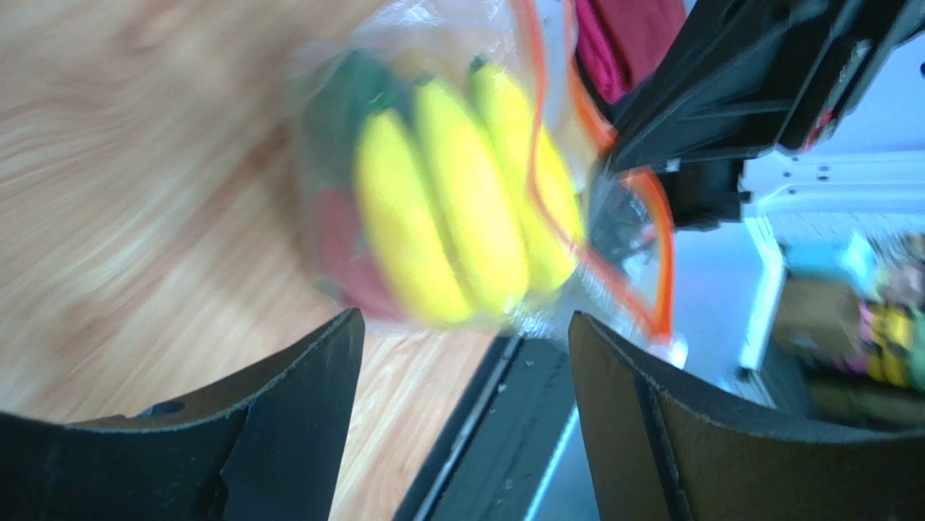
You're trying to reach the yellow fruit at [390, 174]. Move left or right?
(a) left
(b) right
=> (a) left
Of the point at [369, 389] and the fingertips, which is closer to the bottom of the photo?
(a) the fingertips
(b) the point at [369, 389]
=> (b) the point at [369, 389]
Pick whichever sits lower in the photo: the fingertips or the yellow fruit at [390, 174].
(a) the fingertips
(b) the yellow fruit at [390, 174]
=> (a) the fingertips
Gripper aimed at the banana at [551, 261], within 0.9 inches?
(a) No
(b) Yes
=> (a) No
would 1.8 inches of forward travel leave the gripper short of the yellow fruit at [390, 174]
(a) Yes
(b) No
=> (a) Yes
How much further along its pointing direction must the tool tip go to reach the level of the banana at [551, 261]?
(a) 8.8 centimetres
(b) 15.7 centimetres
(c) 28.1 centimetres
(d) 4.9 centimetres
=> (d) 4.9 centimetres
